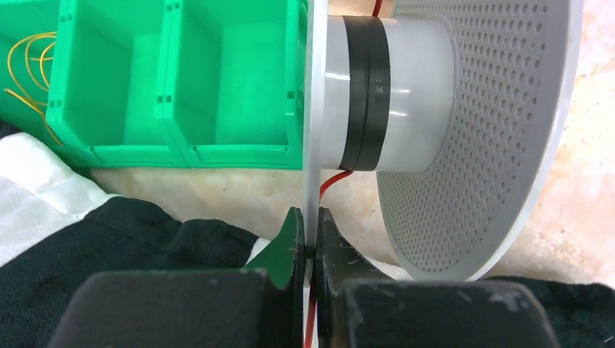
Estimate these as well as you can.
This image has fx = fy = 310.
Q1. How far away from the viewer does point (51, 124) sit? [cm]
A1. Approximately 30.7 cm.

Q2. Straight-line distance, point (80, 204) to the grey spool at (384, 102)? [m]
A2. It's about 0.277 m.

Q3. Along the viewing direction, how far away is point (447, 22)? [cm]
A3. Its depth is about 13.8 cm.

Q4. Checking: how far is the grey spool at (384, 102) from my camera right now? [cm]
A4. Somewhere near 13.4 cm.

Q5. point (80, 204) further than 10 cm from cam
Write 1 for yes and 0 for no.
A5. 1

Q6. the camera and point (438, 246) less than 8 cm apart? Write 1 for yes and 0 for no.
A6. 0

